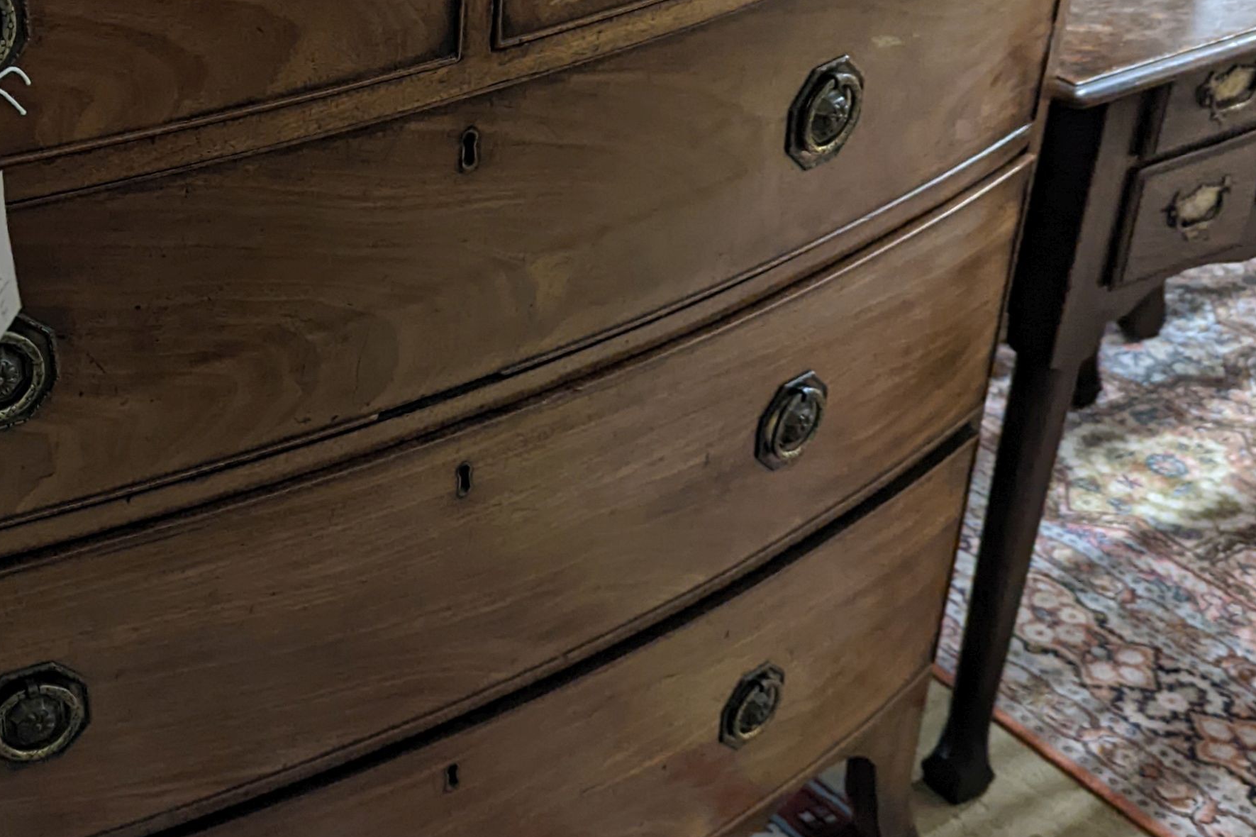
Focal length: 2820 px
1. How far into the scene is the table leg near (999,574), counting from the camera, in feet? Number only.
7.8
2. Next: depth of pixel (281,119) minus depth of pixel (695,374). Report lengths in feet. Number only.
-0.9
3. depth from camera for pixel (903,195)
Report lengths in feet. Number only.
6.3
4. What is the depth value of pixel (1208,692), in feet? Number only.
8.5
